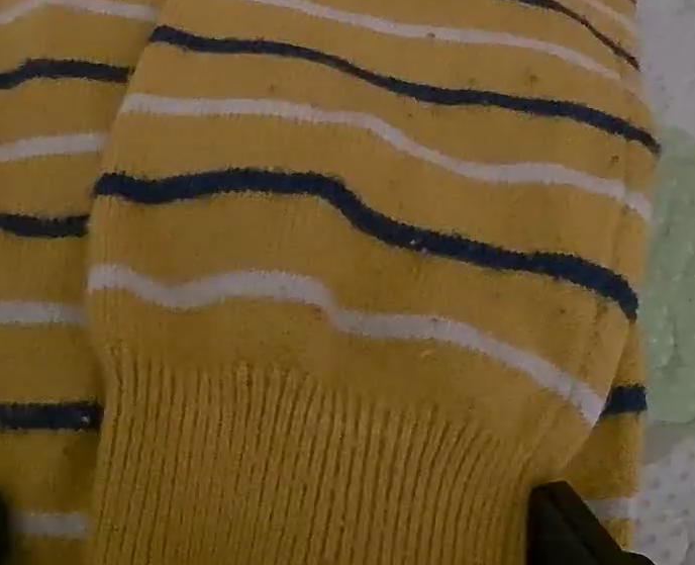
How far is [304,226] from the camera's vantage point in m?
0.118

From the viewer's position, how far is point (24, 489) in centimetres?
9.8

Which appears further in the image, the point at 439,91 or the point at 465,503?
the point at 439,91

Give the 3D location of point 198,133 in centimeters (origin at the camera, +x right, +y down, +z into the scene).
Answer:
(-3.1, -3.1, 12.6)

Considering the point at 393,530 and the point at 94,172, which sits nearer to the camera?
the point at 393,530

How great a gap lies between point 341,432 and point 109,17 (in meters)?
0.118

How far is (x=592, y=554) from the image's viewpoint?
8.6 centimetres

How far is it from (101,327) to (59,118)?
0.057 metres

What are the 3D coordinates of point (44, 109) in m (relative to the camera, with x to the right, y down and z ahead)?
(-0.070, -0.042, 0.130)

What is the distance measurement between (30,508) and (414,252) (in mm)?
87

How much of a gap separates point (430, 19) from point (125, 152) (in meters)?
0.085

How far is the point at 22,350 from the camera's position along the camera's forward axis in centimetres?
10.8

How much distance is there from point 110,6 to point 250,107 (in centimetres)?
5.4

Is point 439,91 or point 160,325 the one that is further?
point 439,91

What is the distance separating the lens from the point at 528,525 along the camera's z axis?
102mm

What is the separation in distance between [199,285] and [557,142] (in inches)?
3.42

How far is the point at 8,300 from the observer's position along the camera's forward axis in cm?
11.1

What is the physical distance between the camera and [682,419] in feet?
0.403

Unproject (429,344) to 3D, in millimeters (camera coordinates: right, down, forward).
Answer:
(15, 11, 111)

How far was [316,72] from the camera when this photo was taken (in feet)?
0.451

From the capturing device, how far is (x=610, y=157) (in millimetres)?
136
